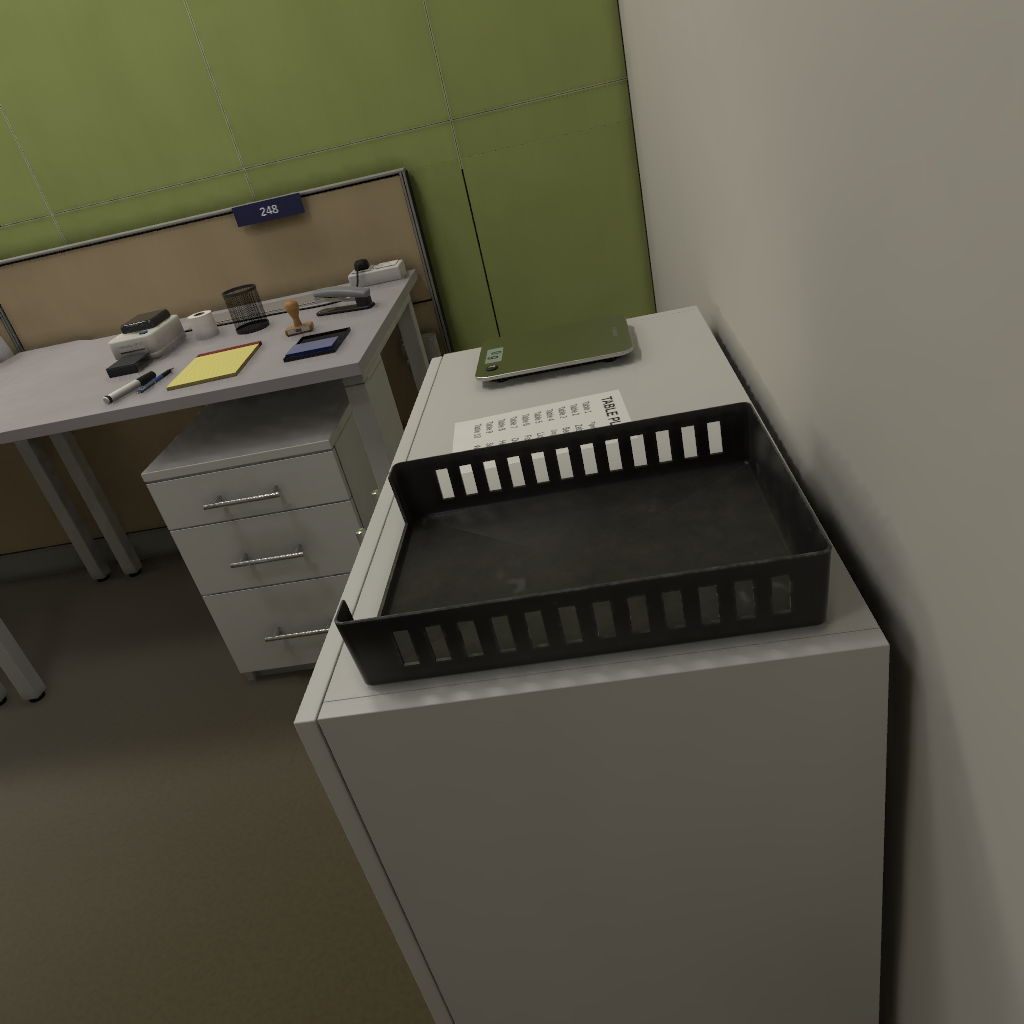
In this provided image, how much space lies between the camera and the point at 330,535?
5.663ft

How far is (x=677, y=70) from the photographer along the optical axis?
3.792ft

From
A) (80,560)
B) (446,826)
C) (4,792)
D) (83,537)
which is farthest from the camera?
(80,560)

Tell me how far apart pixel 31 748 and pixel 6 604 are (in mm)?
887

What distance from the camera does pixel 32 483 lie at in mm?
2546

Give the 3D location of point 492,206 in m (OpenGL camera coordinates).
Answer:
(-0.052, 0.811, -2.111)

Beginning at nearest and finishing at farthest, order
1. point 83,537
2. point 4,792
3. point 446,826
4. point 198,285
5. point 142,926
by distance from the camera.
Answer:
point 446,826, point 142,926, point 4,792, point 198,285, point 83,537

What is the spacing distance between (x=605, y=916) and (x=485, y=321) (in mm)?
1825

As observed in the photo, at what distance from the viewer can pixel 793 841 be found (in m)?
0.624

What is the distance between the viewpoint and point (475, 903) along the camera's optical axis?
68.1cm

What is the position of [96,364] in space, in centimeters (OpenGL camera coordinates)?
(-102.6, 36.4, -196.2)

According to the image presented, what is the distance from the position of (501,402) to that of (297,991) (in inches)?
38.57

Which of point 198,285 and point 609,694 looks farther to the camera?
point 198,285

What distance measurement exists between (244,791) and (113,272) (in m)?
1.459

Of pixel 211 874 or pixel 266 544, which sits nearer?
pixel 211 874

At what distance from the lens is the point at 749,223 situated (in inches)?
32.99

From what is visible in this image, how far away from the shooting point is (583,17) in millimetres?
1888

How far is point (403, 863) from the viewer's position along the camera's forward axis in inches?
25.89

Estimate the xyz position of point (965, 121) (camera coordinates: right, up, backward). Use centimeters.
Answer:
(20.2, 17.4, -35.5)

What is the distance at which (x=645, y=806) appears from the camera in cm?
61.1

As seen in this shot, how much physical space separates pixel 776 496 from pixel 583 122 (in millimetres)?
1657

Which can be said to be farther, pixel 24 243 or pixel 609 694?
pixel 24 243

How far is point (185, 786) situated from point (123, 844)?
15.5 cm
